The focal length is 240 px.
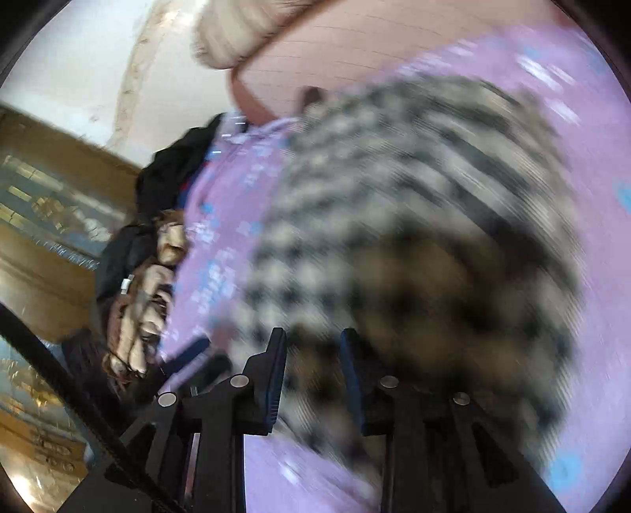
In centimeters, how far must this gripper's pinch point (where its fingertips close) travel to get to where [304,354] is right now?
1.1

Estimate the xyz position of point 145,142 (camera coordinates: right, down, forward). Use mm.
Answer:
(-854, -663, 892)

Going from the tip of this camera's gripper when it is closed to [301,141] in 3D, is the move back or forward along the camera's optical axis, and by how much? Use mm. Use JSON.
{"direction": "forward", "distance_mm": 73}

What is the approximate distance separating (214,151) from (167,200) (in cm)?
21.8

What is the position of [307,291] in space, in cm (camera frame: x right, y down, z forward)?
(-0.3, 1.2, 13.8)

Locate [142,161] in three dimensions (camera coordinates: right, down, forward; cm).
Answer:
(-92.2, -60.1, 98.0)

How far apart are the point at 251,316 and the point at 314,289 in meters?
0.056

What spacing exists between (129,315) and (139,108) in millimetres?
931

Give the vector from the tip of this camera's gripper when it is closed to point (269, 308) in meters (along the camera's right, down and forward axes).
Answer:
(-0.028, -0.013, 0.025)

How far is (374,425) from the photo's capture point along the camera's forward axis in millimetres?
62

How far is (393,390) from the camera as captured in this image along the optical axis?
0.071 meters

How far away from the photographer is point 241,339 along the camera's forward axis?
165 mm

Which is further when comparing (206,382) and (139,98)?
(139,98)

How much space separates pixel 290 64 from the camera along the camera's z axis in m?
0.328

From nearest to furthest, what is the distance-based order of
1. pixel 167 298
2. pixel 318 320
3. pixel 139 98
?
pixel 318 320 < pixel 167 298 < pixel 139 98

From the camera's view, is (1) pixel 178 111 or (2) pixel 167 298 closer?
(2) pixel 167 298

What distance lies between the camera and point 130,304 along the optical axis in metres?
0.436

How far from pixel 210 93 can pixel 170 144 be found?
1.368 ft

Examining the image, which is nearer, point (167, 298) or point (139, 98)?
point (167, 298)

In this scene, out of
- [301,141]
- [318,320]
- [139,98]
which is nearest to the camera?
[318,320]

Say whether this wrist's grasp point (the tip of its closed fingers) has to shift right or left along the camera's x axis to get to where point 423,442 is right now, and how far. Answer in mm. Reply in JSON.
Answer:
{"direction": "right", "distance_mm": 29}

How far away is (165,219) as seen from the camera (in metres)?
0.615

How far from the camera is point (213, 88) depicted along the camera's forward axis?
633 millimetres

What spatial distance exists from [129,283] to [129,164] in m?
0.960

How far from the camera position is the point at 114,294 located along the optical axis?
46.3 cm

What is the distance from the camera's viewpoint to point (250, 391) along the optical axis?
7.5cm

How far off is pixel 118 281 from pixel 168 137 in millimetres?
800
